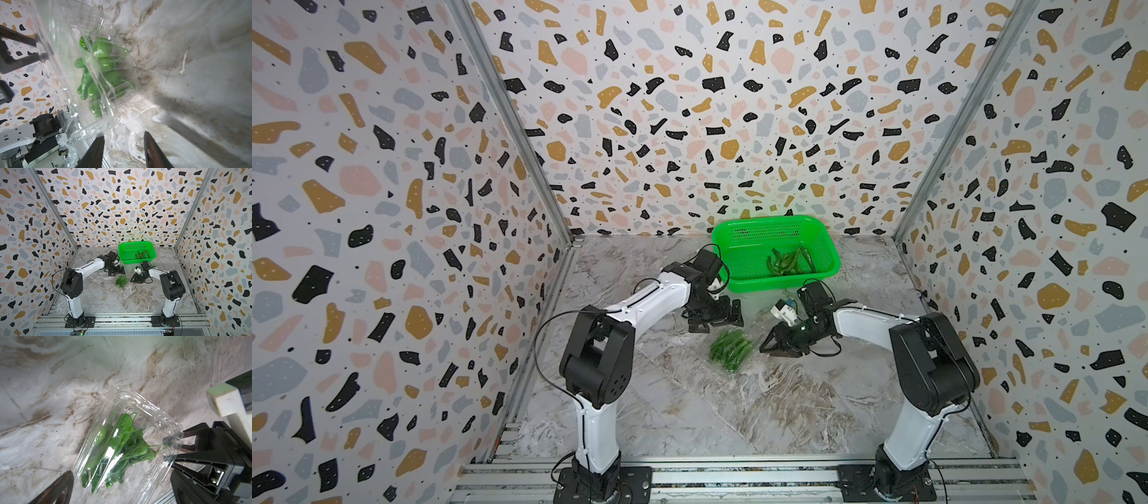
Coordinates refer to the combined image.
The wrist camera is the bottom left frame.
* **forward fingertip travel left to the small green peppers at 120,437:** 4.4 cm.
